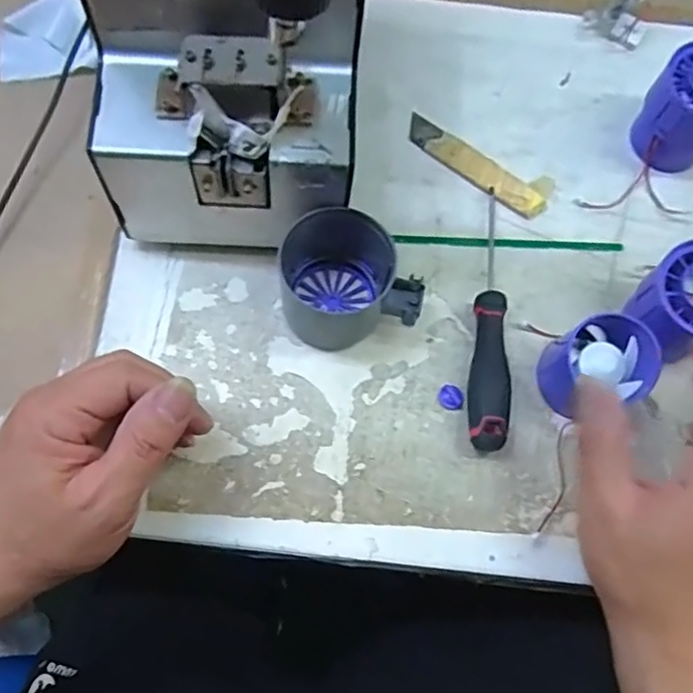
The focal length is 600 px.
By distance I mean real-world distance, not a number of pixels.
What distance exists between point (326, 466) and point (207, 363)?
0.091 meters

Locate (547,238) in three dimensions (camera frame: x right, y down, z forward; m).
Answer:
(0.122, -0.062, 0.393)

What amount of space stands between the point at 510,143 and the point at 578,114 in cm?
5.2

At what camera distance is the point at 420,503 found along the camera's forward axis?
32.1cm

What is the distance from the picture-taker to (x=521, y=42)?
45.0 cm

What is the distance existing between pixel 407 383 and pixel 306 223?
10.3 centimetres

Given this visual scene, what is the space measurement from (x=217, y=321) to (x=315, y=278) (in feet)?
0.208

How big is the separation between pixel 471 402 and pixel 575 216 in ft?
0.485

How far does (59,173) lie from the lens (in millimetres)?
374

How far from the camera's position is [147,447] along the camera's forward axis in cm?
24.4

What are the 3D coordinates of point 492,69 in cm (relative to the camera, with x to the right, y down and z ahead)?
(9.4, -17.7, 43.7)

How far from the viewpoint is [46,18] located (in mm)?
412

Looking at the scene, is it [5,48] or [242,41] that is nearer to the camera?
[242,41]

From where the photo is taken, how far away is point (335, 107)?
30.9 cm

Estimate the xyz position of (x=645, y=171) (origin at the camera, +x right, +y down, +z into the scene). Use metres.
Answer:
(0.187, -0.106, 0.415)

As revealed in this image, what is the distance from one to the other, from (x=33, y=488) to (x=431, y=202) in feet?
0.919

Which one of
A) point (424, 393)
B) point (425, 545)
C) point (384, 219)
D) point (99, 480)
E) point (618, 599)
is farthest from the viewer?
point (384, 219)

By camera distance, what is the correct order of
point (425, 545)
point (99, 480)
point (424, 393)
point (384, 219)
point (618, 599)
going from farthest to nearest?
point (384, 219) > point (424, 393) > point (425, 545) > point (618, 599) > point (99, 480)

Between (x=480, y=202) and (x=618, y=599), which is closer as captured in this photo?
(x=618, y=599)

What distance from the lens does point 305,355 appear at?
347mm

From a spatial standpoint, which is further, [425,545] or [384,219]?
[384,219]

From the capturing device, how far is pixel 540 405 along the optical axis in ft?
1.148

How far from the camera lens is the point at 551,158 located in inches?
16.40
